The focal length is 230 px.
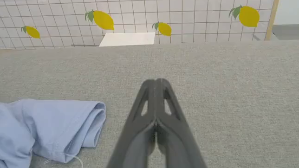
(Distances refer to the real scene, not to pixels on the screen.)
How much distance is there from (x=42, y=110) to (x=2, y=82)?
0.177 m

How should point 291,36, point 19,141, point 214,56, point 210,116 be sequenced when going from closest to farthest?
point 19,141 < point 210,116 < point 214,56 < point 291,36

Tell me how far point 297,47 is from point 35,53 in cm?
51.2

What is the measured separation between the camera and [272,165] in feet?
0.749

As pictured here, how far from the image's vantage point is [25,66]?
42.2 centimetres

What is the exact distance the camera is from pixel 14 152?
225mm

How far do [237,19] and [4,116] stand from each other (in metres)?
0.881

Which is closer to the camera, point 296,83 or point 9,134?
point 9,134

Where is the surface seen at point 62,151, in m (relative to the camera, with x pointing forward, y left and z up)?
(0.233, 0.089, -0.068)

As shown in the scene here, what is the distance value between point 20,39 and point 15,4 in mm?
179

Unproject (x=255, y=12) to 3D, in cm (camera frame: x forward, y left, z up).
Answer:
(87.1, -41.6, 28.1)

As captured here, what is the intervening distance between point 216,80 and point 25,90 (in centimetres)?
29.5

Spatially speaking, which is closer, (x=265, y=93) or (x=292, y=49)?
(x=265, y=93)

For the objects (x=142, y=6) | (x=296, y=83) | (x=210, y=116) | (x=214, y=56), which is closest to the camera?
(x=210, y=116)

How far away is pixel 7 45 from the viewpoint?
1.068 m

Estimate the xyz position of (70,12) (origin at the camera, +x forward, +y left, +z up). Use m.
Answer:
(0.932, 0.334, 0.304)

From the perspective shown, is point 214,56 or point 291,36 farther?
point 291,36

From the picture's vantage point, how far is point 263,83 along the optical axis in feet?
1.063

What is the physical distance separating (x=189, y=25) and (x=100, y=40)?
0.399 m

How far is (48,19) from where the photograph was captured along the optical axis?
3.153ft

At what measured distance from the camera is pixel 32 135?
9.62 inches

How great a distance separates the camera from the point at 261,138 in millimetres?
252

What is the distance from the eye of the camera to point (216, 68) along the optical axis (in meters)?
0.359
